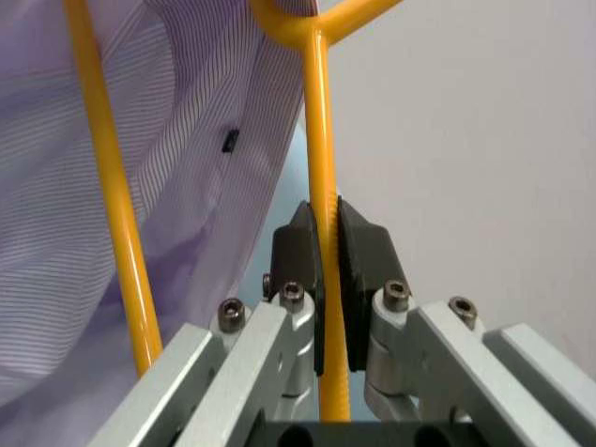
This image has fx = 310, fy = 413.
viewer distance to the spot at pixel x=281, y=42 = 14.4 centimeters
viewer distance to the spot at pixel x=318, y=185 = 12.5 centimeters
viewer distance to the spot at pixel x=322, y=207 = 12.2 centimeters
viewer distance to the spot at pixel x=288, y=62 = 15.0 centimeters
